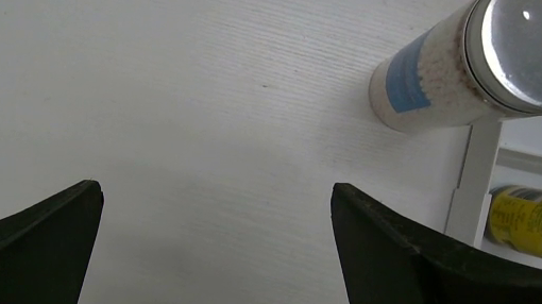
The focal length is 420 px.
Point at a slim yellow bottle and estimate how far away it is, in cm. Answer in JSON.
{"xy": [532, 220], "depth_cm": 24.1}
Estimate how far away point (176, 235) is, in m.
0.311
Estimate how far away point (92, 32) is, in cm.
31.7
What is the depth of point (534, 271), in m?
0.071
